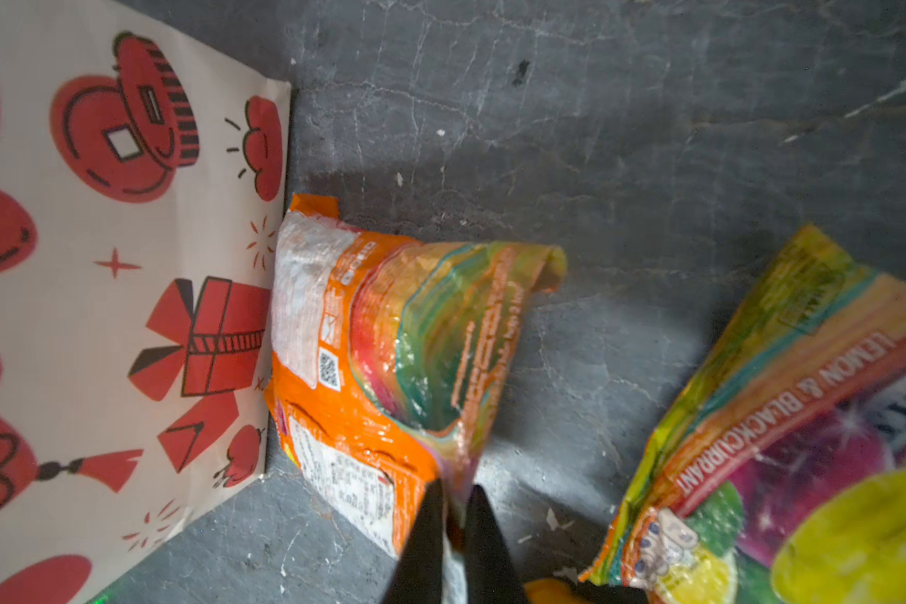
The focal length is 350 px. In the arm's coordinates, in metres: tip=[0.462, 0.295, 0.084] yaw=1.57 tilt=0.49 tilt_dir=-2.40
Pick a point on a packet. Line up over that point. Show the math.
Packet: pixel (804, 495)
Spot straight below the gripper: (504, 399)
Offset right in the image ≈ 0.092 m
Offset up in the image ≈ -0.002 m
Image right, in the arm's axes = (cos(yaw), sin(yaw)) = (cos(1.57), sin(1.57)) = (0.001, 1.000)
Image up, in the arm's axes = (-sin(yaw), cos(yaw)) = (-1.000, 0.001)
Move = offset right * image right + offset up * image up = 0.092 * (0.001, 1.000) + (-0.002) * (-1.000, 0.001) = (0.002, 0.092) m
New position = tip + move = (0.462, 0.295) + (0.002, 0.092) = (0.464, 0.387) m
Distance to move = sqrt(0.002^2 + 0.092^2) = 0.092 m
Lined up already (within 0.02 m)? 0.092 >= 0.02, so no
